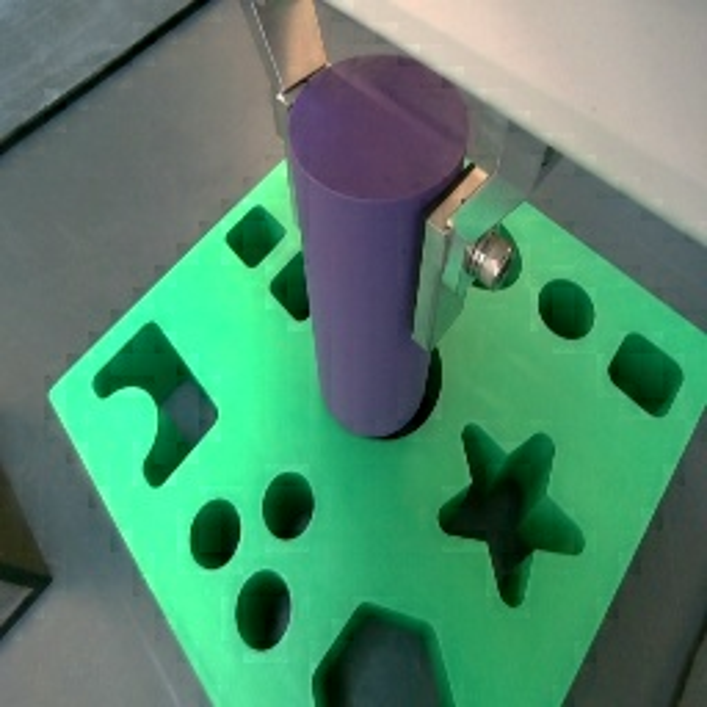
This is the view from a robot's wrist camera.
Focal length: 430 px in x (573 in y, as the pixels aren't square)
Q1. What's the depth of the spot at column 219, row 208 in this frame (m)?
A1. 0.314 m

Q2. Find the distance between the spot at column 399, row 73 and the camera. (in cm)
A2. 12.7 cm

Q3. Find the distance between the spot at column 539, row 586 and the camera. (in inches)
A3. 6.3 in

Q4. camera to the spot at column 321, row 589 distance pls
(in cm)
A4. 16.5 cm

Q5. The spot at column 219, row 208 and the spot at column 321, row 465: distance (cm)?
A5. 19.2 cm

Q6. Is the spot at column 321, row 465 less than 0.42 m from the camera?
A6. Yes

